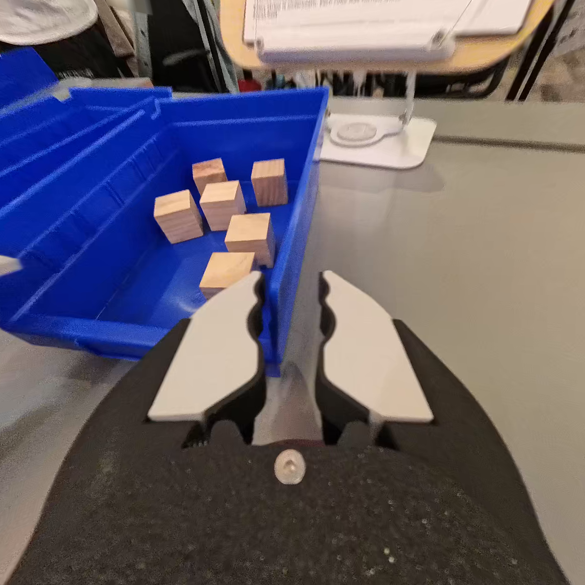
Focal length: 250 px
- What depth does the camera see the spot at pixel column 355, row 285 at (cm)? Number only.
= 23.5
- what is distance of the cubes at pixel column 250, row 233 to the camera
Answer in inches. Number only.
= 9.1
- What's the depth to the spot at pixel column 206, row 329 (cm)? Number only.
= 8.8
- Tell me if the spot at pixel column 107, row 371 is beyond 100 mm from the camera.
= Yes
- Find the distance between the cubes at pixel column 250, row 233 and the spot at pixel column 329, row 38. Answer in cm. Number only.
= 22.4
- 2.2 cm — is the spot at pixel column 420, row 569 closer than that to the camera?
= No
